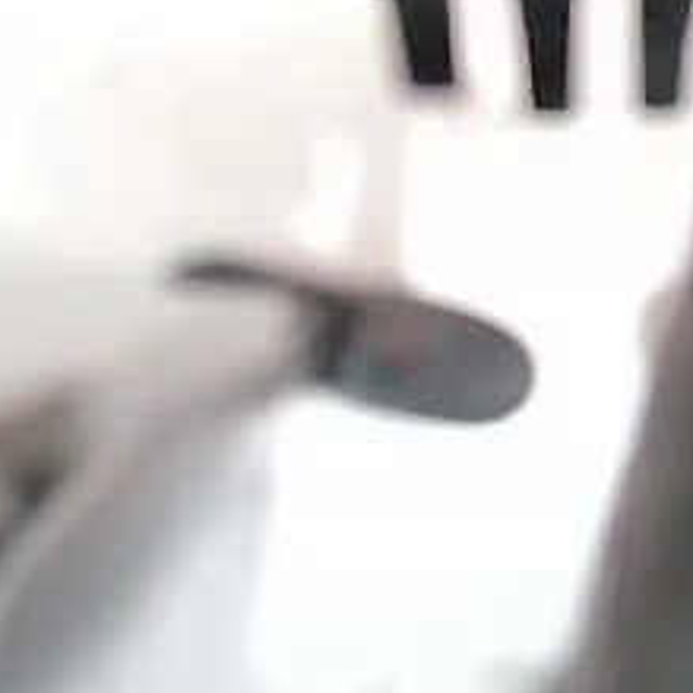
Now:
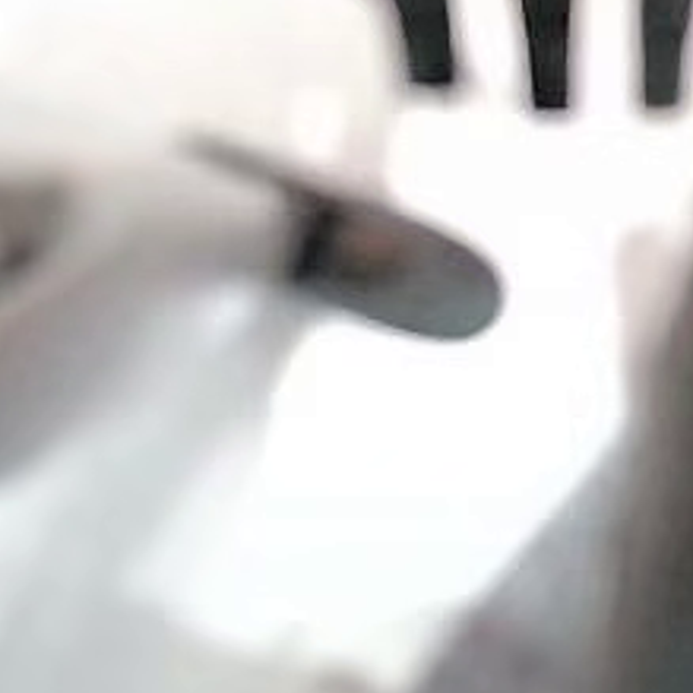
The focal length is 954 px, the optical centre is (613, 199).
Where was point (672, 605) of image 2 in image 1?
on the gripper
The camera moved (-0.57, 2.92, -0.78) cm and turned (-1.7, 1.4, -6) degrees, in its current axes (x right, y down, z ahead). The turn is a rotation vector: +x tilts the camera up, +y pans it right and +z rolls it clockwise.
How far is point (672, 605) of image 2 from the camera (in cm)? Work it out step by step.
Match in image 1: it moves with the camera, so can't triangulate
Estimated depth ≈ 8.0 cm
